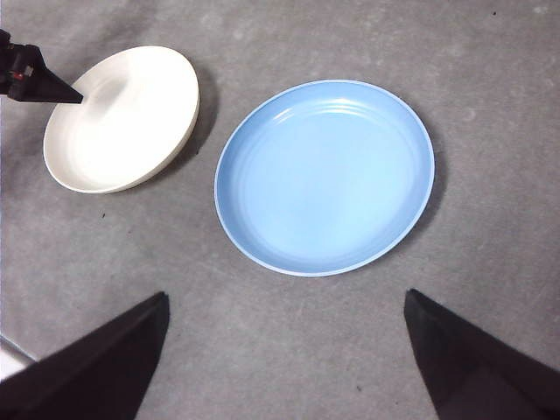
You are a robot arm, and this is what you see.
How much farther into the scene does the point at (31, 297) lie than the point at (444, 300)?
4.2in
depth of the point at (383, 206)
13.5in
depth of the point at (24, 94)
16.0in
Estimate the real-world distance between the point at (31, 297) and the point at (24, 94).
8.3in
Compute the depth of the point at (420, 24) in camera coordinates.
16.7in
